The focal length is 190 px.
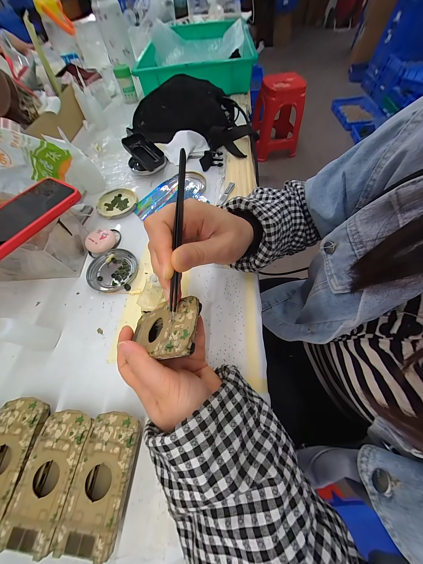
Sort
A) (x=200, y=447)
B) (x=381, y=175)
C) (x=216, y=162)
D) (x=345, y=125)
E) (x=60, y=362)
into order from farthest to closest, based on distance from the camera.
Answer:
1. (x=345, y=125)
2. (x=216, y=162)
3. (x=60, y=362)
4. (x=381, y=175)
5. (x=200, y=447)

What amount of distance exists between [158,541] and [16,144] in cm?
53.5

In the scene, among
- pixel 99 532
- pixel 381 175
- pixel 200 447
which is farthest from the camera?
pixel 381 175

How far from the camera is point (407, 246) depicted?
138mm

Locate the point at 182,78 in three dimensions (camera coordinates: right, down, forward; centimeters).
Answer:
(-6.8, -47.9, 43.9)

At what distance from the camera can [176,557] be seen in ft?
0.540

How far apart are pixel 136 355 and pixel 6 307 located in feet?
0.943

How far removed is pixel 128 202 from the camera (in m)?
0.387

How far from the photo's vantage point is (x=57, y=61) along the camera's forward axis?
1.995 feet

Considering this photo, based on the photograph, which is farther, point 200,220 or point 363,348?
point 363,348

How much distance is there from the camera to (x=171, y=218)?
5.54 inches

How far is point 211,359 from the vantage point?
237 mm

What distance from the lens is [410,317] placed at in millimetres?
161

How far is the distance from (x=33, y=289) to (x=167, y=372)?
29.7 cm

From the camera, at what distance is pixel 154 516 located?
6.94 inches

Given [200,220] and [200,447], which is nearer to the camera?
[200,447]

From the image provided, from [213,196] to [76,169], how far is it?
0.274 m

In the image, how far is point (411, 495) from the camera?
0.137 meters

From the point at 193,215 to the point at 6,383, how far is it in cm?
31.7

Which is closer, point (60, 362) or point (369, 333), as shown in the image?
point (369, 333)

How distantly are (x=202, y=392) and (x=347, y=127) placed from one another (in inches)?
113.13

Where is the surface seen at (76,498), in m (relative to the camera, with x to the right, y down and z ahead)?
(-0.122, 0.196, 0.168)

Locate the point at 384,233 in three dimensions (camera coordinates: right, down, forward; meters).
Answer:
(0.171, -0.048, 0.184)
